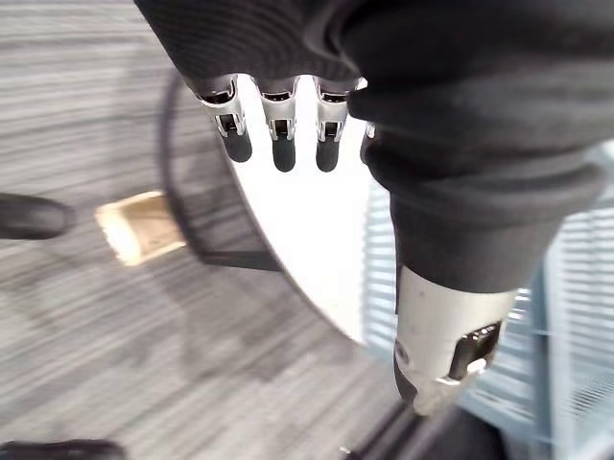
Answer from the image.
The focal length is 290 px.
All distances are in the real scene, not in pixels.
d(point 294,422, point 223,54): 70 centimeters
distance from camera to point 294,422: 63 centimeters
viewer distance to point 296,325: 64 centimeters
